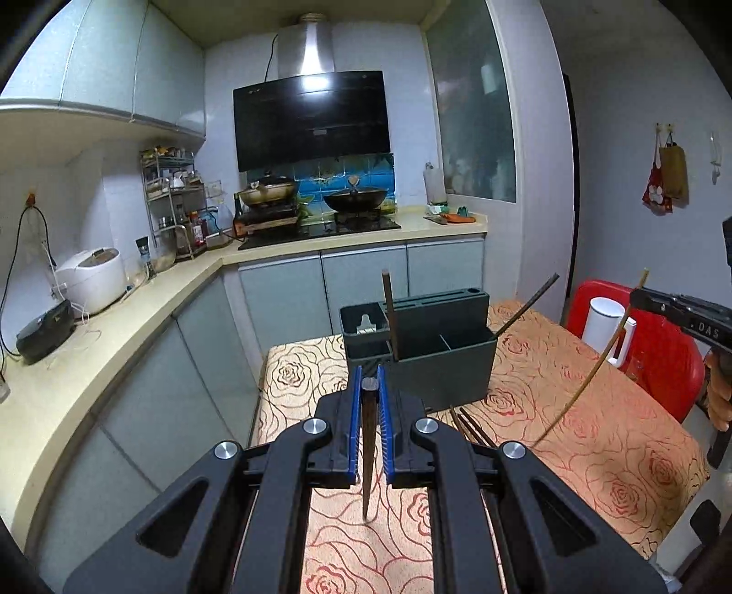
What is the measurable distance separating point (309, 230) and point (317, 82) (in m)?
0.864

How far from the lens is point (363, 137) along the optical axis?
4.434ft

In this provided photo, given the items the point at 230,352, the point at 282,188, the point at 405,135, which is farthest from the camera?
the point at 405,135

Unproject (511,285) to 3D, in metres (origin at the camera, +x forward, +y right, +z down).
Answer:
(1.065, 0.609, -0.074)

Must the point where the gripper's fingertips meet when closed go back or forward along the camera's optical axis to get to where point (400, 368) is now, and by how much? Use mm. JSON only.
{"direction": "forward", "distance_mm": 218}

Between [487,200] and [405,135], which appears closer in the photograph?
[487,200]

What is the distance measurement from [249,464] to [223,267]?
1.216 meters

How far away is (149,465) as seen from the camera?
422mm

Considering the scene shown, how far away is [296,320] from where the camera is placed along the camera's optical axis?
1.257 m

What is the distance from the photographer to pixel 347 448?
67 millimetres

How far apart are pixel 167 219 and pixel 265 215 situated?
20.46 inches

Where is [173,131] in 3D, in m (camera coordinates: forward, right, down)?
(0.933, -0.927, -0.828)

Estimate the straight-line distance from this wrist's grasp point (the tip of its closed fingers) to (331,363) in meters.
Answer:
0.424

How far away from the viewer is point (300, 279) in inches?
46.42

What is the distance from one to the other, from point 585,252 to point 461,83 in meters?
1.762

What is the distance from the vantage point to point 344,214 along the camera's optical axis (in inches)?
53.63

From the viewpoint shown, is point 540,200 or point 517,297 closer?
point 540,200

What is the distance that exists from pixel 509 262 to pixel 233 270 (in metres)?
1.169

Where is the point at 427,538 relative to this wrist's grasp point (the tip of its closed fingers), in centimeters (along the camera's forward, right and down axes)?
(8.7, 6.7, 21.7)

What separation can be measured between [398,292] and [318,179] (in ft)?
2.734

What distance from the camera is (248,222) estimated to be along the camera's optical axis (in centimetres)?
119.3

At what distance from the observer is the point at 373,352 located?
1.108 ft

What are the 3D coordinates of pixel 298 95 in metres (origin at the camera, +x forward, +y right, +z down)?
(1.193, -0.361, -1.124)

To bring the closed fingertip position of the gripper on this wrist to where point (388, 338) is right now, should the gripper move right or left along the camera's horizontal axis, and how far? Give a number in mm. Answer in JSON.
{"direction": "right", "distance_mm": 27}

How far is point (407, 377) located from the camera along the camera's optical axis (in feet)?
1.168

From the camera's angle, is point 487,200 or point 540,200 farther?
point 487,200

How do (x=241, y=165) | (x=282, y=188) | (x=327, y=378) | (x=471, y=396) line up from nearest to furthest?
(x=471, y=396) < (x=327, y=378) < (x=282, y=188) < (x=241, y=165)
